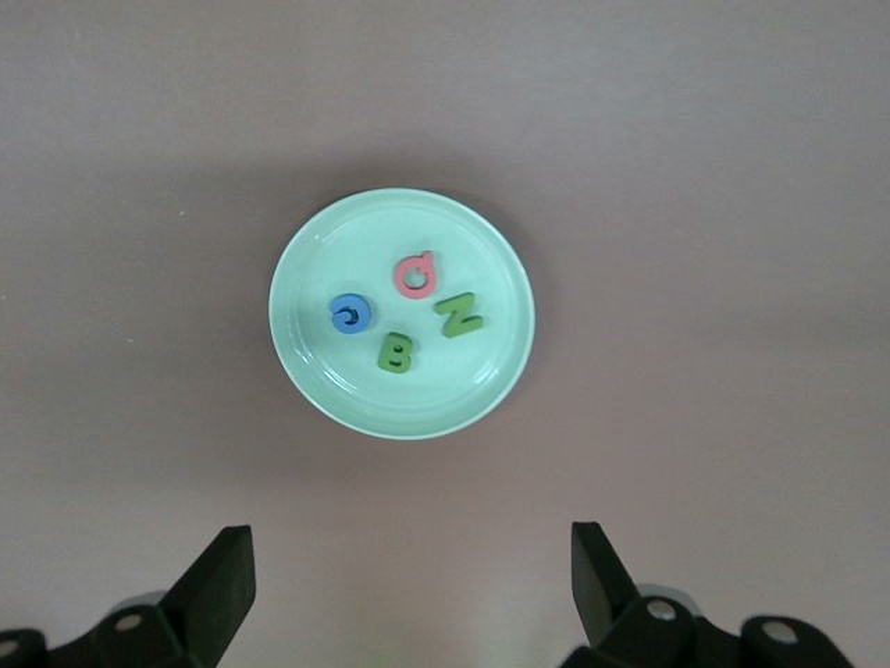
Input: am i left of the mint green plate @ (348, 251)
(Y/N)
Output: N
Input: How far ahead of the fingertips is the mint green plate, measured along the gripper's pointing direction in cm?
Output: The mint green plate: 25.6 cm.
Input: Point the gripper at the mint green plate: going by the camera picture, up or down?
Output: Direction: up.
